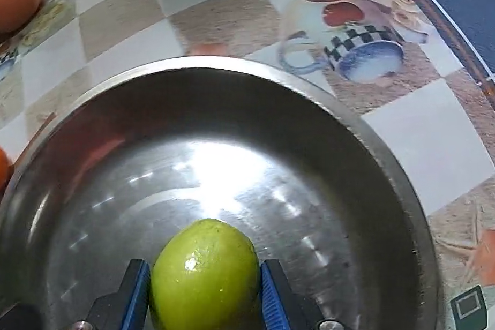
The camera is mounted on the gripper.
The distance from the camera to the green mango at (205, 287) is 0.103 m.
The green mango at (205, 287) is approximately 0.045 m in width.
